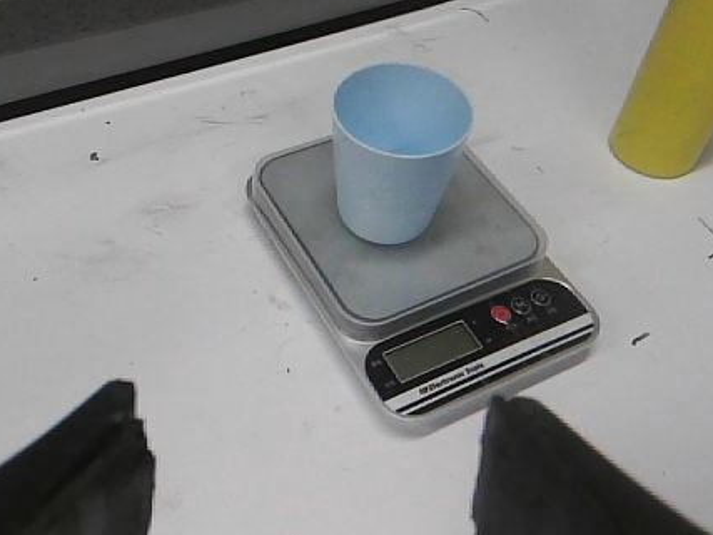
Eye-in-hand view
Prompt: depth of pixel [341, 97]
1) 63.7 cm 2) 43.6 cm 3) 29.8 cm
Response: 2

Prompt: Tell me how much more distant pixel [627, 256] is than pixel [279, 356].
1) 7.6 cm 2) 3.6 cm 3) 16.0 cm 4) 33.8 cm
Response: 1

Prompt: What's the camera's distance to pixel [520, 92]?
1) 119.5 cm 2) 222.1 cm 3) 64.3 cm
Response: 3

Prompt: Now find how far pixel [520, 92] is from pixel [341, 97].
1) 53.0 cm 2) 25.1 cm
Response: 2

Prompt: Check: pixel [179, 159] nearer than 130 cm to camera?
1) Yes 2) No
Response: 1

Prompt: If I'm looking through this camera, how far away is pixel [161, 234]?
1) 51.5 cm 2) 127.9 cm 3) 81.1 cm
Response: 1

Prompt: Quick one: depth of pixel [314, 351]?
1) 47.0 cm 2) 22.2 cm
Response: 1

